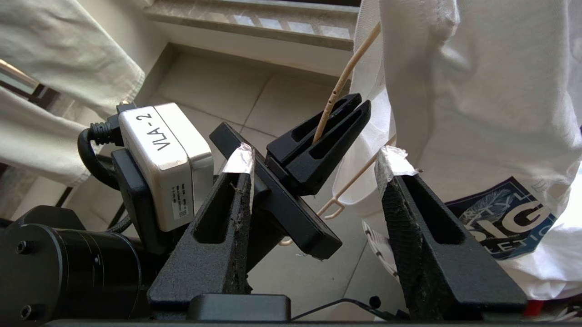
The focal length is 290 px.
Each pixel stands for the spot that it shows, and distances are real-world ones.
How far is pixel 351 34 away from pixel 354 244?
58.6 centimetres

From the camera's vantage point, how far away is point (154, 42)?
1.33m

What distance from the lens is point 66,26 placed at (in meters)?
0.76

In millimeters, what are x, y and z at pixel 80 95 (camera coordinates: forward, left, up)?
(883, 642, 210)

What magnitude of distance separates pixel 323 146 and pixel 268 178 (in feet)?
0.15

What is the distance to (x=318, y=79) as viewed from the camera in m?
1.06

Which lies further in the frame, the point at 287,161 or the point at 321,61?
the point at 321,61

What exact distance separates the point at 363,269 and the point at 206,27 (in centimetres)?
97.4

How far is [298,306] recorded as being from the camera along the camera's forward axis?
2.827 feet

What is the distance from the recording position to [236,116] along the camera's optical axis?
1192mm

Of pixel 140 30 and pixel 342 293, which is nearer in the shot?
pixel 342 293

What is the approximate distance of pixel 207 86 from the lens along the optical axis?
131.1cm

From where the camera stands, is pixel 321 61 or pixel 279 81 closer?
pixel 321 61

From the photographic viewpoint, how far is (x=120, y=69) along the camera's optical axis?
954 mm

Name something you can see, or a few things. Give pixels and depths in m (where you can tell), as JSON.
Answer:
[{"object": "pale garment", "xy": [58, 58], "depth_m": 0.789}, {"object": "laundry basket", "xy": [378, 243]}]

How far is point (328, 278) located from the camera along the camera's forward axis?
0.85 m

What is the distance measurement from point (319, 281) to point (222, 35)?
0.93 m

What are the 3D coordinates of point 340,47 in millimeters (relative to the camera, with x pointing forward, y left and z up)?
(814, -132, 323)
